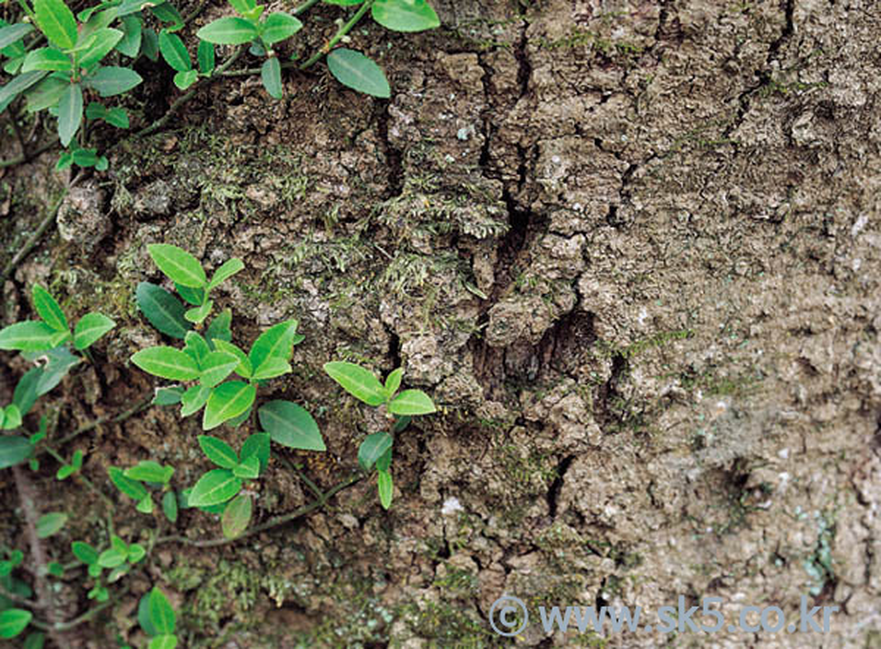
Prompt: So how far away from us is the thin brown stem at (269, 521) in this picture?
Response: roughly 37.8 cm

Prompt: So how far away from us is the leaf pair at (379, 391) in this picture?
Response: roughly 33.2 cm

Prompt: So how far away from us is the small leaf cluster at (394, 407) in this picture?
Response: roughly 33.1 cm

Prompt: So how far away from us is the green leaf at (166, 363) in this picture?
Response: roughly 32.7 cm

Prompt: So how far away from us is the spot at (323, 172) in this picture?
Response: roughly 34.5 cm

Prompt: So how far away from us is the spot at (93, 495) in this picture?
Response: roughly 41.0 cm

Prompt: If I drew a straight line from the green leaf at (166, 363) to the small leaf cluster at (394, 407), how long would it be?
Response: roughly 9.5 cm

Prompt: What depth does the camera see the spot at (297, 82) at?
Response: roughly 34.0 cm

